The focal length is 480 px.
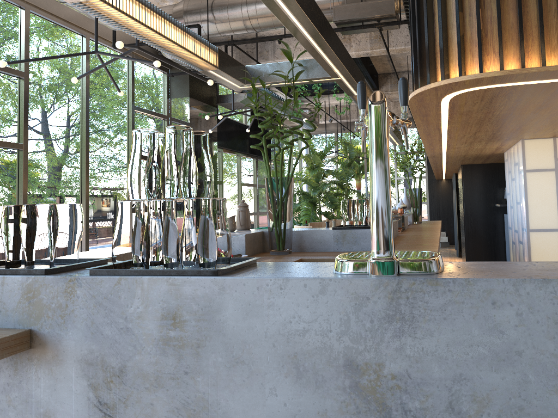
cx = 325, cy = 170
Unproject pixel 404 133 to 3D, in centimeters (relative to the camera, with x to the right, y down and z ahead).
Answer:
(22, -10, 134)

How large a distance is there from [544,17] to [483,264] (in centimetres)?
181

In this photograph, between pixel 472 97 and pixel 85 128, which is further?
pixel 85 128

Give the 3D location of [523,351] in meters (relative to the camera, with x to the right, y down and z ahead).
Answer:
(0.44, 0.40, 1.07)

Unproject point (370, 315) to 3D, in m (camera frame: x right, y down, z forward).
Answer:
(0.11, 0.35, 1.16)

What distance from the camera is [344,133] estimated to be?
631 inches

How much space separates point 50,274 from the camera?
1.43m

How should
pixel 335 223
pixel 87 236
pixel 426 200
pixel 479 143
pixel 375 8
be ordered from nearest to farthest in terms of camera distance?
pixel 335 223
pixel 375 8
pixel 479 143
pixel 87 236
pixel 426 200

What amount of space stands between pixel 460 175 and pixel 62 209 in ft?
29.1

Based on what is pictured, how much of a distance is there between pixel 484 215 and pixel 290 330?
26.8 feet

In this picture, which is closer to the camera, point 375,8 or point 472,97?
point 472,97

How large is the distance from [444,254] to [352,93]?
9.02 meters

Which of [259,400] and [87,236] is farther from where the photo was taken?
[87,236]

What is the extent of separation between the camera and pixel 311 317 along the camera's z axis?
47.0 inches

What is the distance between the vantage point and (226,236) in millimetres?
1459

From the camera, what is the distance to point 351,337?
46.0 inches

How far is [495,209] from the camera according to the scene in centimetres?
875

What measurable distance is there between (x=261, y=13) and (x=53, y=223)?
4.68 m

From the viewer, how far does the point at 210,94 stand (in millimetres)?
8995

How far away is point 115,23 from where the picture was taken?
7.93 ft

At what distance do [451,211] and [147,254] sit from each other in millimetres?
14214

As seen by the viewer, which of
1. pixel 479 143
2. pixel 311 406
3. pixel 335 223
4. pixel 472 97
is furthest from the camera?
pixel 479 143

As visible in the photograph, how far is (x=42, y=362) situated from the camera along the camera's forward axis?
1372 millimetres
